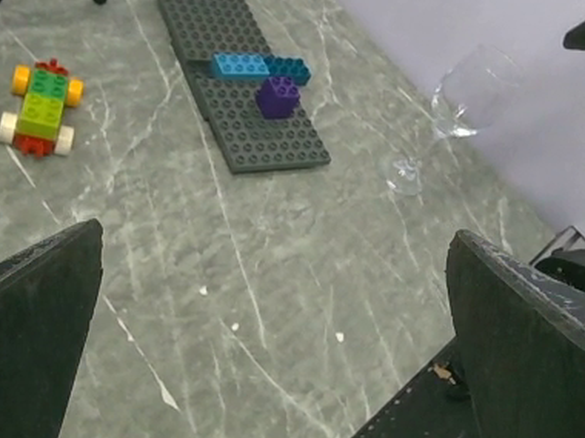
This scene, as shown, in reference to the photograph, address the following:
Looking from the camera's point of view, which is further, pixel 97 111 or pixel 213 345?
pixel 97 111

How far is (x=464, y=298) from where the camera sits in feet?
0.440

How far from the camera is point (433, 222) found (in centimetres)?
74.6

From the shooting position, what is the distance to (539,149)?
2.839 ft

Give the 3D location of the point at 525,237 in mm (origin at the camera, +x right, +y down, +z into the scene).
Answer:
(315, 24, 816)

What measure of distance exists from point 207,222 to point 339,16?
50.2cm

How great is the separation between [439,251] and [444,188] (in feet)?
0.371

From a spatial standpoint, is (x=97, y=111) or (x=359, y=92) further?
(x=359, y=92)

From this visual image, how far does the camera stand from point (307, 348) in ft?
1.837

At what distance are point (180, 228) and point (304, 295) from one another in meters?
0.135

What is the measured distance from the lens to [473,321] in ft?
0.414

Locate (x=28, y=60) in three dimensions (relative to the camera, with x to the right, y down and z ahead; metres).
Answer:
(-0.270, -0.162, 0.603)

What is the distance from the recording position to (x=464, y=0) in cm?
85.8

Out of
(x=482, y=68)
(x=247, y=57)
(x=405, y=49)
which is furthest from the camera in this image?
(x=405, y=49)

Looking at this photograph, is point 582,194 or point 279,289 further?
point 582,194

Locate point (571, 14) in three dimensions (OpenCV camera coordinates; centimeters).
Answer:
(37.0, -27.1, 77.0)

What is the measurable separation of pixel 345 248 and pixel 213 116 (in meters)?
0.203

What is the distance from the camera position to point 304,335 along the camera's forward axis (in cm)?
56.7

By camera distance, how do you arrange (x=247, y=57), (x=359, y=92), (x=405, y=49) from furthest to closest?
(x=405, y=49) → (x=359, y=92) → (x=247, y=57)

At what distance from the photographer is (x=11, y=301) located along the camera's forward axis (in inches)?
4.12

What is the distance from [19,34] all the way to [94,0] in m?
0.114

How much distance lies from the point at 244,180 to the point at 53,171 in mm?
192

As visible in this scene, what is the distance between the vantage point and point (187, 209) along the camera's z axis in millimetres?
586
